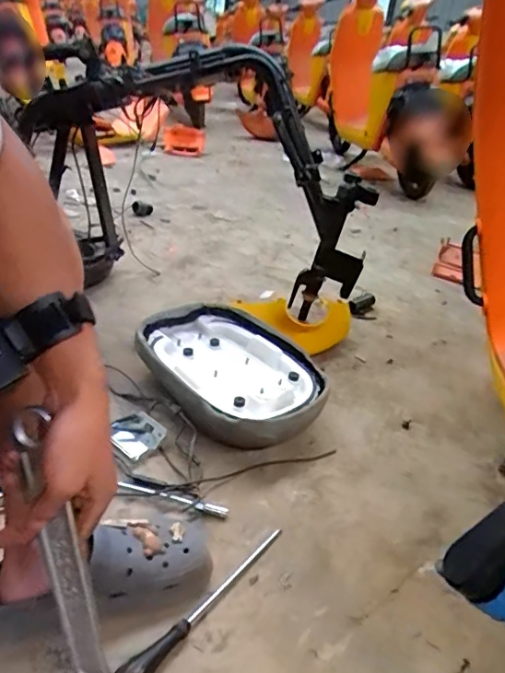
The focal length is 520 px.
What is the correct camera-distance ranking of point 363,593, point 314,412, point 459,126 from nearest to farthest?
point 363,593 → point 314,412 → point 459,126

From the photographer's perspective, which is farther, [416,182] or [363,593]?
[416,182]

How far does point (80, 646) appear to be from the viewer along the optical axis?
1.398 feet

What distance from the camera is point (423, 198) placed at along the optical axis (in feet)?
7.469

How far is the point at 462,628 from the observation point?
64.8 cm

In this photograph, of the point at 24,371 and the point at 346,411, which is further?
the point at 346,411

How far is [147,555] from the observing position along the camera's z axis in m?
0.604

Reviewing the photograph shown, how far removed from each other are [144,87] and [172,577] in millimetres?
923

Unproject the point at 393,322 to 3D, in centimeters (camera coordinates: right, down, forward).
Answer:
(36.1, -3.4, 133.3)

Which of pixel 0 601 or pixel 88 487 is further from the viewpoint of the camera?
pixel 0 601

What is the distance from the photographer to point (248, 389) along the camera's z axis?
0.884 meters

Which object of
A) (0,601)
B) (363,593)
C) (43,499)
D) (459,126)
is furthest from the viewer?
(459,126)

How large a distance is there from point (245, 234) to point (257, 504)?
1.149 meters

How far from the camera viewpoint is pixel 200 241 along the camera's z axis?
65.70 inches

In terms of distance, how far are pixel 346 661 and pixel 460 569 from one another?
16.25 inches

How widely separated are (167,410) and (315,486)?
28.6 cm

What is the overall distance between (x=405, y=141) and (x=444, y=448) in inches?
58.79

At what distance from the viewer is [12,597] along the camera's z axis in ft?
1.824

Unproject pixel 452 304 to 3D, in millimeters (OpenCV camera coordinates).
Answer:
(556, -89, 1458)

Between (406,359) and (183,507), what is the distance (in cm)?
66.5

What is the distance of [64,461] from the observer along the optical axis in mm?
388

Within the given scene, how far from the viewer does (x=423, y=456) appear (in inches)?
35.64

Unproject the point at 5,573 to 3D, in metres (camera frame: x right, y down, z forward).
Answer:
(-0.270, 0.260, 0.561)
